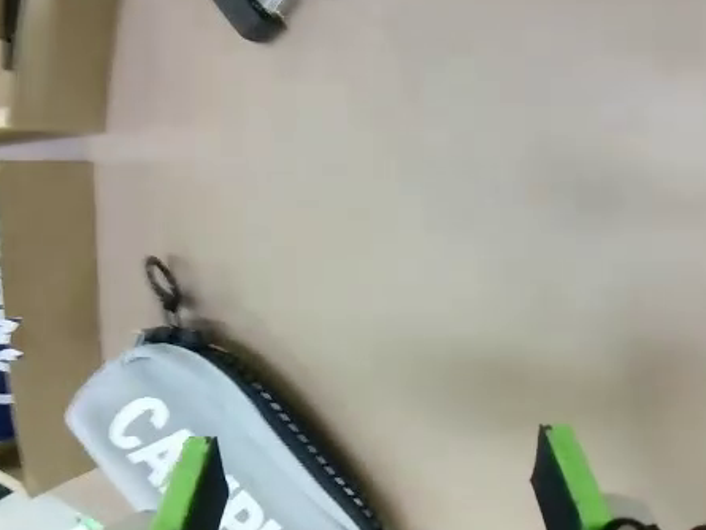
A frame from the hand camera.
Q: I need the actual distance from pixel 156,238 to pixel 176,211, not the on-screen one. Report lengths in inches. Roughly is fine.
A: 1 inch.
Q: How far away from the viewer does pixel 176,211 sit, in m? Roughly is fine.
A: 0.36 metres.
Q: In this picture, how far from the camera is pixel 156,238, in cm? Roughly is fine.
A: 37 centimetres.
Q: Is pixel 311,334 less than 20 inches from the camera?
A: Yes.
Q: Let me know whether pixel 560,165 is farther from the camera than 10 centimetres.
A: Yes.
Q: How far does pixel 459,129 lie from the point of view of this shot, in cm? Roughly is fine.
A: 28 centimetres.
